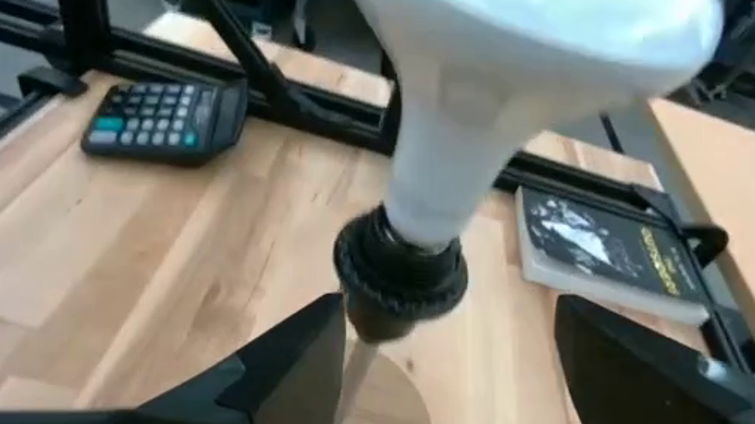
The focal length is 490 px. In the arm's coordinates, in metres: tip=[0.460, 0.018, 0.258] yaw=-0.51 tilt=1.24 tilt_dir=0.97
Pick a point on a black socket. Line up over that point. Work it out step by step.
Black socket: at (402, 271)
Going straight down, the gripper lands: below the picture
Error right in the picture ≈ -0.002 m
Error up in the picture ≈ 0.048 m
Picture right, in the arm's axes = (cos(yaw), sin(yaw)) = (cos(-0.51), sin(-0.51)) = (0.873, -0.488)
Picture up, in the arm's axes = (-sin(yaw), cos(yaw)) = (0.488, 0.873)
Move = error right * picture right + error up * picture up = -0.002 * (0.873, -0.488) + 0.048 * (0.488, 0.873) = (0.022, 0.043) m
New position = tip + move = (0.460, 0.018) + (0.022, 0.043) = (0.482, 0.061) m
Length of the move = sqrt(0.022^2 + 0.043^2) = 0.048 m
Lined up to begin with (within 0.02 m)? 0.048 >= 0.02, so no
